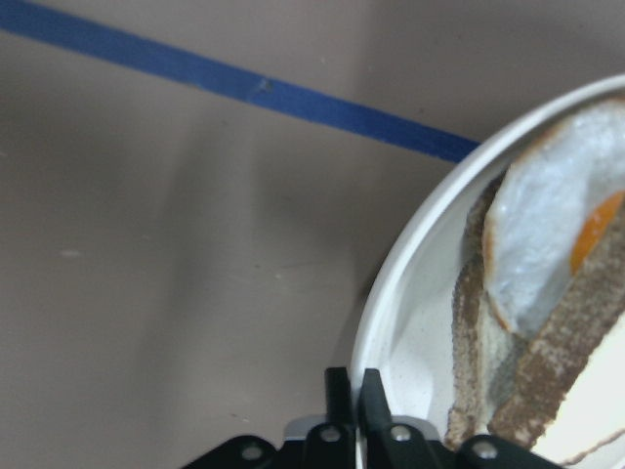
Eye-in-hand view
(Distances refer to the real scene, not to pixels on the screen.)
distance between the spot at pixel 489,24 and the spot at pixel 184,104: 11 centimetres.
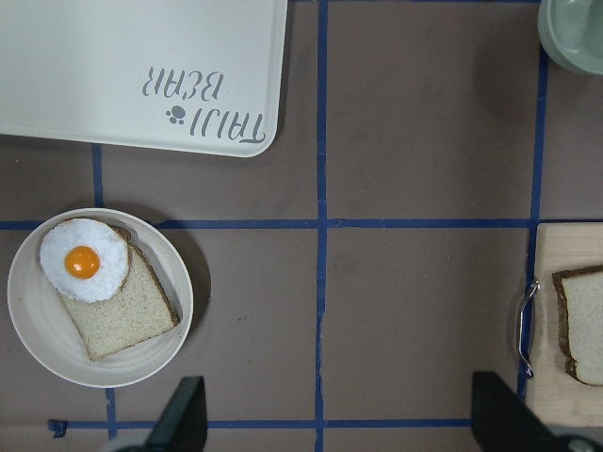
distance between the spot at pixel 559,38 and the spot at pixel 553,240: 21 centimetres.
